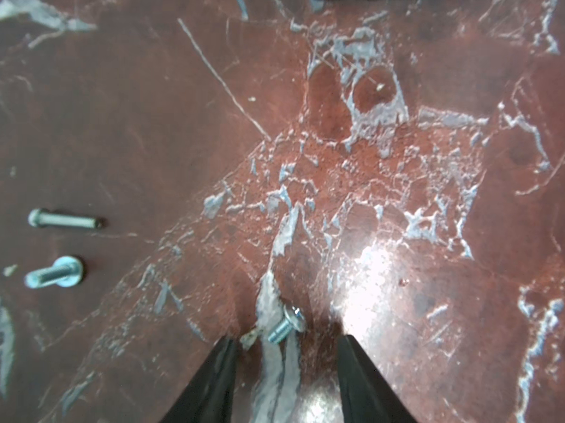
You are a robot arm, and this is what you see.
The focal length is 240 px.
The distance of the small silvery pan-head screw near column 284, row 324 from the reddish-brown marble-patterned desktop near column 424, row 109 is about 0.106 m.
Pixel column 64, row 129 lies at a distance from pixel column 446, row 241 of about 0.167 m.
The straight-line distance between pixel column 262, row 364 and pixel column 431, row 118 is 0.122 m.
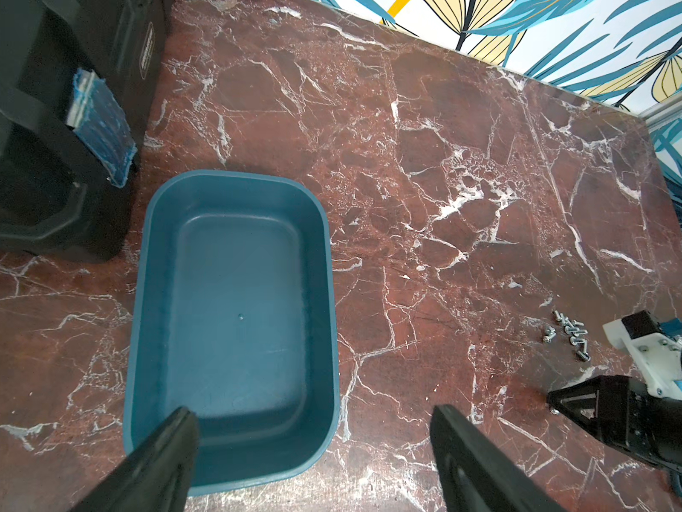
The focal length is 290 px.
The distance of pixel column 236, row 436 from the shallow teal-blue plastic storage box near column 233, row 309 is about 0.110 m.
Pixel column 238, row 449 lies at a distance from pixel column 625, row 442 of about 0.371 m.
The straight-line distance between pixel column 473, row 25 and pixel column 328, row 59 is 0.297 m.
